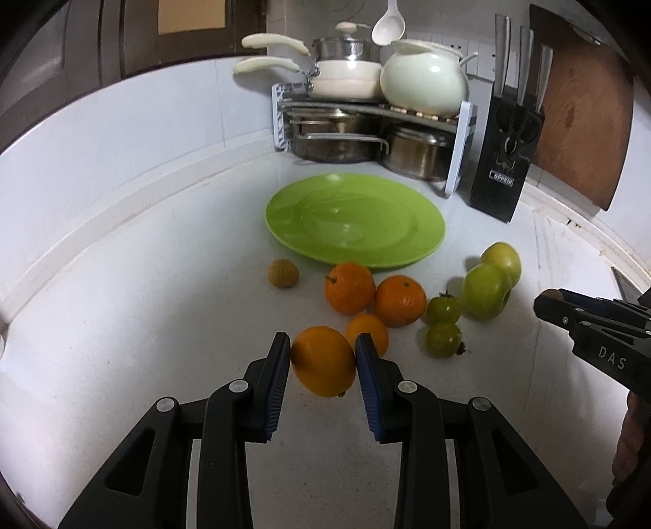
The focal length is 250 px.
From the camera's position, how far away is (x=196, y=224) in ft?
1.022

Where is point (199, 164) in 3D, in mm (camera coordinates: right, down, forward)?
(-239, -217, 407)

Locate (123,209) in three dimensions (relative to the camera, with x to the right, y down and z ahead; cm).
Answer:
(-34.6, -11.6, 32.2)

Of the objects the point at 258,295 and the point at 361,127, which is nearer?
the point at 258,295

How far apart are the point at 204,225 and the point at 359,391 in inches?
11.07

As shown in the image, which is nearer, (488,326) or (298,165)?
(488,326)

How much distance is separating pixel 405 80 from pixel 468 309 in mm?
339

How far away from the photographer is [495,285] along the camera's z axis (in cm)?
17.0

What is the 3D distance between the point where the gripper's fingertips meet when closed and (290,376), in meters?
0.055

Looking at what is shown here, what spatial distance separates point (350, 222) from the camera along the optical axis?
0.983ft

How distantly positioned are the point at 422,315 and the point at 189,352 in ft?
0.647

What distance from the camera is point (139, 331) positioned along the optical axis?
184 millimetres

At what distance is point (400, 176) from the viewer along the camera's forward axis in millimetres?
434

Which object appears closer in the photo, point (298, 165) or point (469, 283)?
point (469, 283)

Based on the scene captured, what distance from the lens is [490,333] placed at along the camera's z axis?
0.607 feet

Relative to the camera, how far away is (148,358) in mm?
166

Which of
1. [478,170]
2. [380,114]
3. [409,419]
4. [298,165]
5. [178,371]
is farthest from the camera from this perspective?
[298,165]

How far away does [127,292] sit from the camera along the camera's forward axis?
0.218m

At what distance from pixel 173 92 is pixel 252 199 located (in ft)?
0.888

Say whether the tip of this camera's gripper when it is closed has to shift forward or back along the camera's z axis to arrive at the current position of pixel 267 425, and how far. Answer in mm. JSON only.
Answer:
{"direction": "back", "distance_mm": 65}

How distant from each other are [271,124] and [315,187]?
296 millimetres

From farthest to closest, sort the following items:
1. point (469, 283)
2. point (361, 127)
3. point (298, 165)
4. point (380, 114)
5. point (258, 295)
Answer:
point (298, 165) > point (361, 127) > point (380, 114) > point (258, 295) > point (469, 283)

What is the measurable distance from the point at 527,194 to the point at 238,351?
0.611 metres

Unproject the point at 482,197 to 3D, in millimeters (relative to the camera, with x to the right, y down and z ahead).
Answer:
(262, -129, 335)

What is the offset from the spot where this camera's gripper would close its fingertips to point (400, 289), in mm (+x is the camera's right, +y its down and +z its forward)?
(58, -25, 50)

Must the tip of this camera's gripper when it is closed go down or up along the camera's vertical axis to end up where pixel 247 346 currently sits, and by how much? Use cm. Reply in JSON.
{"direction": "down", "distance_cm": 2.0}

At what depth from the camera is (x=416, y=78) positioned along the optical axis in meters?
0.268
